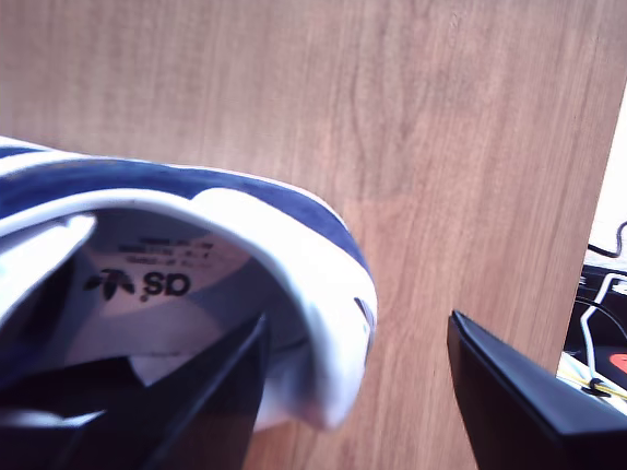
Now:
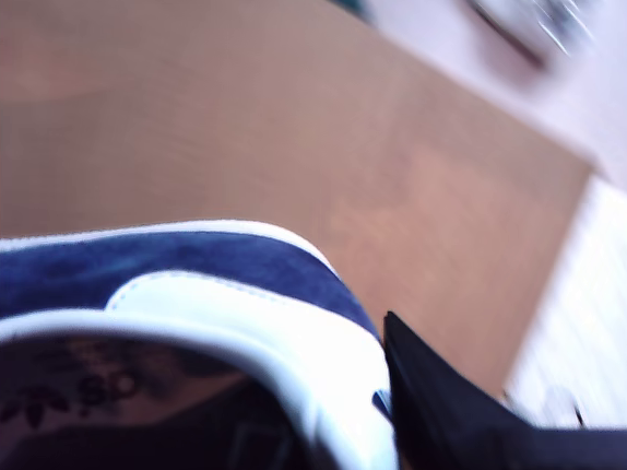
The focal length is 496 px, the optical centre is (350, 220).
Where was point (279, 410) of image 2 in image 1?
on the gripper
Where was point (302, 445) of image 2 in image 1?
on the gripper
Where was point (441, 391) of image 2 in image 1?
on the gripper
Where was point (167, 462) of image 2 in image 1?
on the gripper
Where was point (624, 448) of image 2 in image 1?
on the gripper
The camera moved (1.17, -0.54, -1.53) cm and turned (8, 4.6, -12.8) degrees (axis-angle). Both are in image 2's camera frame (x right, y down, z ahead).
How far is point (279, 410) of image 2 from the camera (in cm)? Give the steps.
Match in image 1: it moves with the camera, so can't triangulate
Depth by eye ≈ 8.3 cm
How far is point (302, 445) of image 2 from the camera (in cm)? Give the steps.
Match in image 1: it moves with the camera, so can't triangulate
Depth by eye ≈ 8.5 cm
